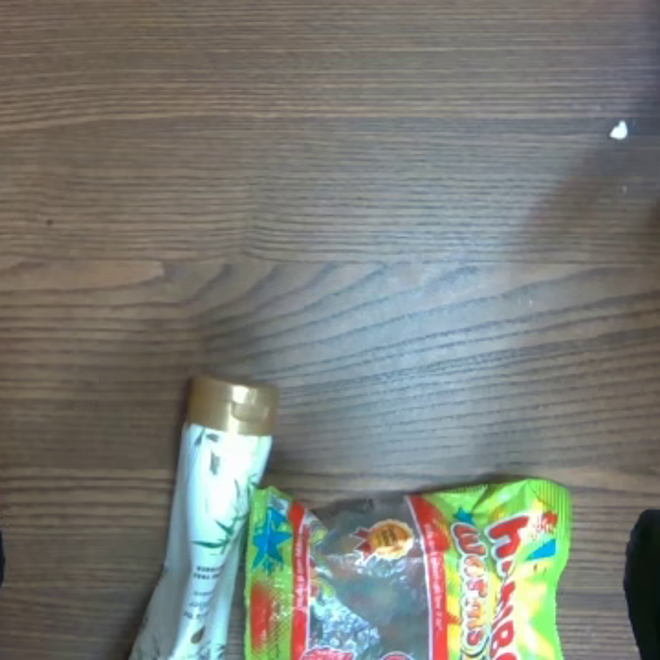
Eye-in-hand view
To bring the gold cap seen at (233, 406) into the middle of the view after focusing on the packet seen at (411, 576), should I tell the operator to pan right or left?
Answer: Left
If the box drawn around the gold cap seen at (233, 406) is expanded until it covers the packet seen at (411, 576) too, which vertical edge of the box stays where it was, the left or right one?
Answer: Left
